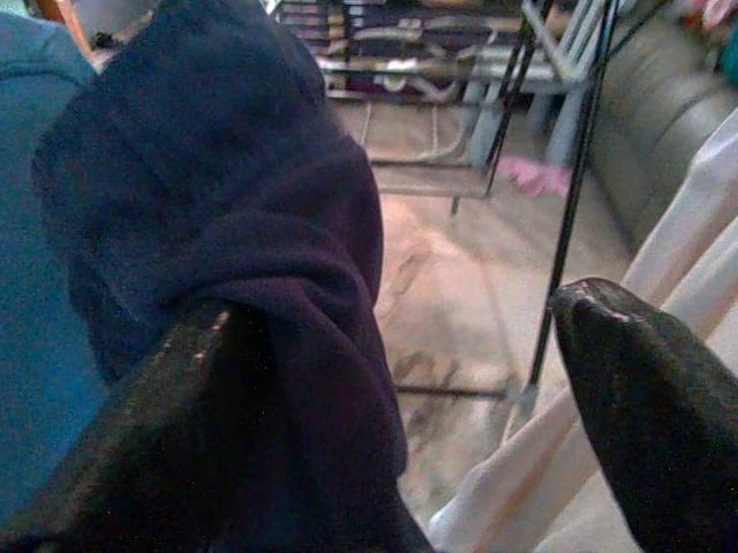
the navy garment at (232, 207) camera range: 9 cm
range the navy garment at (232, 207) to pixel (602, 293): 7 cm
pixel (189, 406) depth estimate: 6 cm
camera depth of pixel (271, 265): 8 cm
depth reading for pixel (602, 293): 9 cm
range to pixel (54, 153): 10 cm
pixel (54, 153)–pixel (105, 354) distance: 5 cm
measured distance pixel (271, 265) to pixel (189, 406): 3 cm
